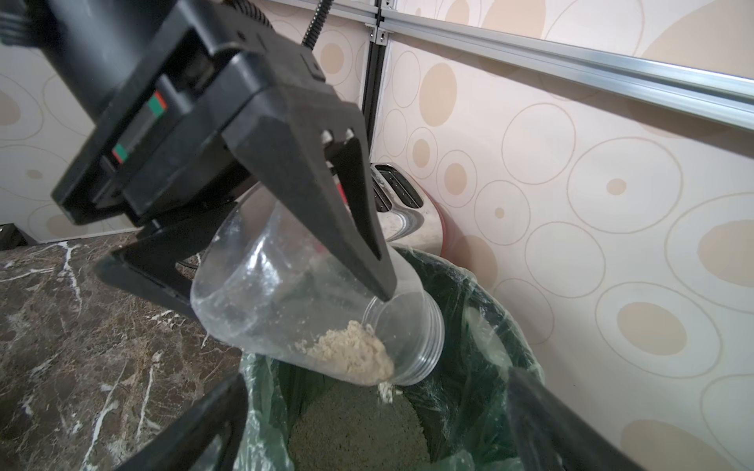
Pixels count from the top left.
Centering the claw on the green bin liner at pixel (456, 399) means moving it 0.08 m to the right and 0.19 m down.
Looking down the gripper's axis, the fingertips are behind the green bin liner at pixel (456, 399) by 0.12 m.
